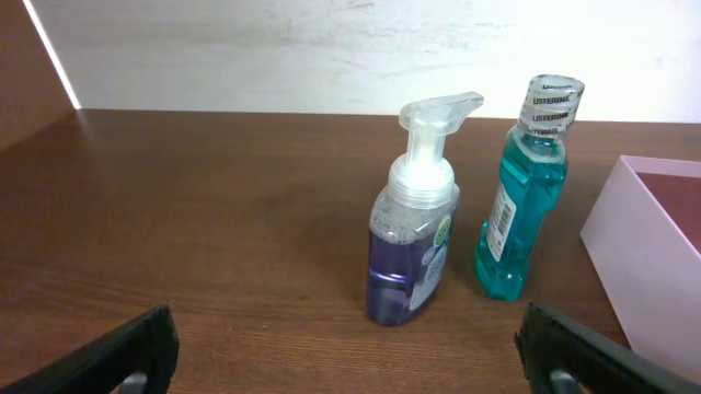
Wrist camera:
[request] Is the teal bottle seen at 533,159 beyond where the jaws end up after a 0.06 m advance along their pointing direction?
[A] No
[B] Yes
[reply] B
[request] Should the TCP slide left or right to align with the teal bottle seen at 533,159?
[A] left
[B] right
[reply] B
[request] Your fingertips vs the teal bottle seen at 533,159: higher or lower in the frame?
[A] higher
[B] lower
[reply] B
